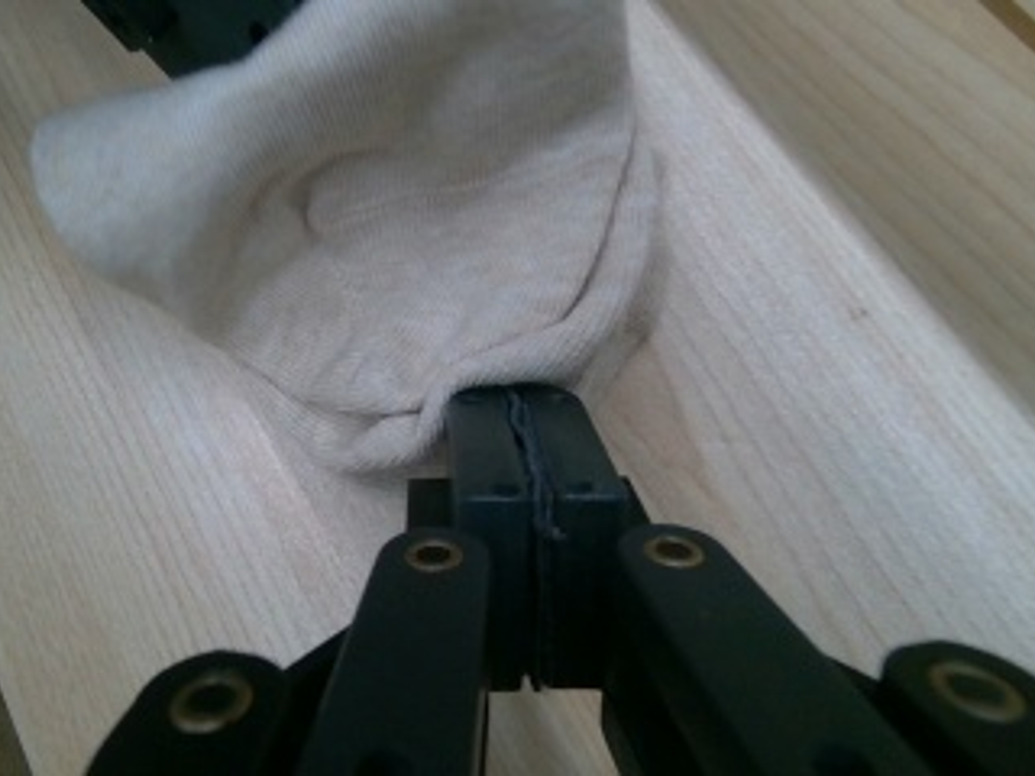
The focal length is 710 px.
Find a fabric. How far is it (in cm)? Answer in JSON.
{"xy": [367, 198], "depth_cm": 9.6}
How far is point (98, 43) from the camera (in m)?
0.152
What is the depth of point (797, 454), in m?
0.113
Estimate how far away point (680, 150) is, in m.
0.128
